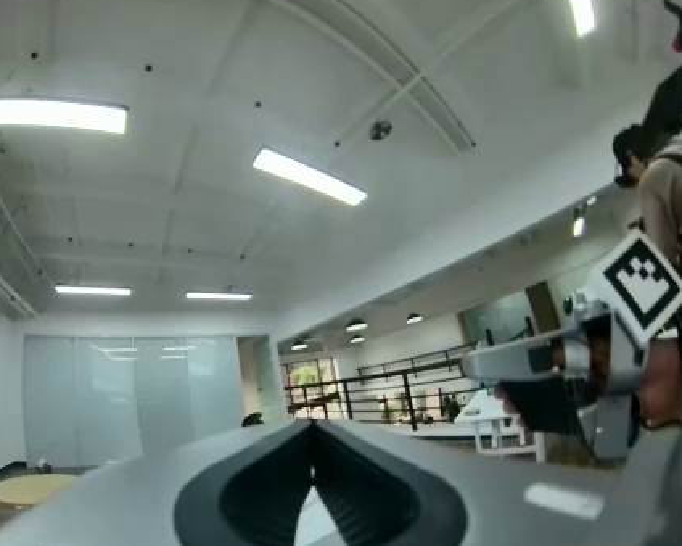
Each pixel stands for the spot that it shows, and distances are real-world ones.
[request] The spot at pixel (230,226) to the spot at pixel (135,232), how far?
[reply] around 5.0 feet
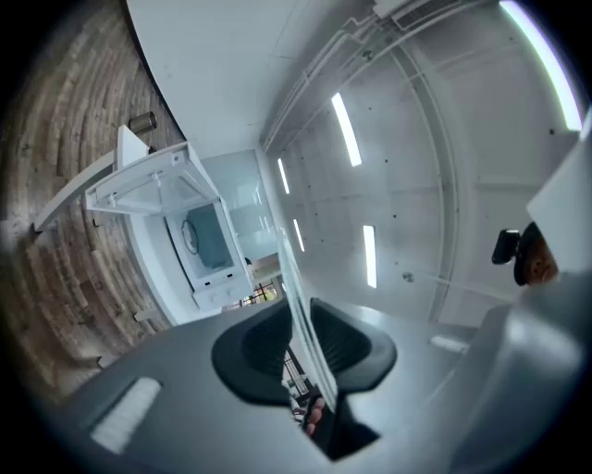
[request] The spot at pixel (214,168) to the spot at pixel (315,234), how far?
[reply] around 14.8 feet
